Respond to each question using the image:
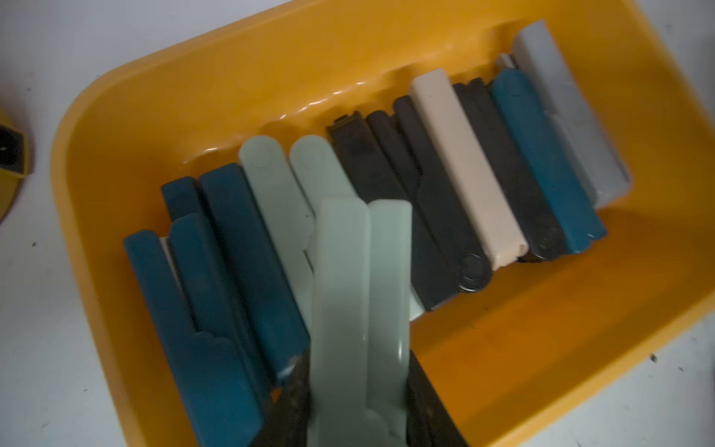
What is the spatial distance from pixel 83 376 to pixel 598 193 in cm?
38.8

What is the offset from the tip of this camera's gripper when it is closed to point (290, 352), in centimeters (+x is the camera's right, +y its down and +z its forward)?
(-4.0, 2.6, 5.8)

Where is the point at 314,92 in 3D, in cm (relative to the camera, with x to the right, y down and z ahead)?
(-3.3, -9.4, 19.9)

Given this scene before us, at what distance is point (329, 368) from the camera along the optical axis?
71 millimetres

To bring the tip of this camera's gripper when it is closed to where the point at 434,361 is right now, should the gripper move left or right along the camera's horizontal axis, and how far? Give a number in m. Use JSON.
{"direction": "right", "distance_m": 0.057}

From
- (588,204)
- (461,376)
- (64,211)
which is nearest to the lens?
(64,211)

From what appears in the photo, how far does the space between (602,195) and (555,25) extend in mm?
129

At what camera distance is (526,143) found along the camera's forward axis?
0.19 metres

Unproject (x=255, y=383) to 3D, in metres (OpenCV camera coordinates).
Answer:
(-0.052, 0.080, 0.129)

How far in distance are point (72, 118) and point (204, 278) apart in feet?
0.34

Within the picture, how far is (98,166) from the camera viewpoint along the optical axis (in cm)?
13.9

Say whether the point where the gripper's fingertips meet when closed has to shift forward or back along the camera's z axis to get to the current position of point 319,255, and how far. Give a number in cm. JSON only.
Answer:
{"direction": "back", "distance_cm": 2.1}

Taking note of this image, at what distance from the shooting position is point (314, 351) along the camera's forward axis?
0.238 feet

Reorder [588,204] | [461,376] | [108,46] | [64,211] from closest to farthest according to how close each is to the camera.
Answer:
1. [64,211]
2. [461,376]
3. [588,204]
4. [108,46]

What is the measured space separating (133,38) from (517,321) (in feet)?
1.25

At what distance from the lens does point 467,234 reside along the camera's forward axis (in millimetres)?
174

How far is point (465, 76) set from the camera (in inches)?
8.77

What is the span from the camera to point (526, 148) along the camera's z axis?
190 mm

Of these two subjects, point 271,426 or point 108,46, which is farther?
point 108,46

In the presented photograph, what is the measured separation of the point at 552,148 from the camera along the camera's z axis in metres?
0.19

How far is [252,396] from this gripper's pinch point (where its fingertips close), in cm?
6.8

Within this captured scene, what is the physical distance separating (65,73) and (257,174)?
0.639 ft

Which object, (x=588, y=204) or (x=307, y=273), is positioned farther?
(x=588, y=204)

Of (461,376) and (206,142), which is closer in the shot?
(461,376)

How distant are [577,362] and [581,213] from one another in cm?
10.2

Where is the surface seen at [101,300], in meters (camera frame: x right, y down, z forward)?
(-0.120, 0.036, 0.118)

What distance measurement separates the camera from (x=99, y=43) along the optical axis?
21.3 centimetres
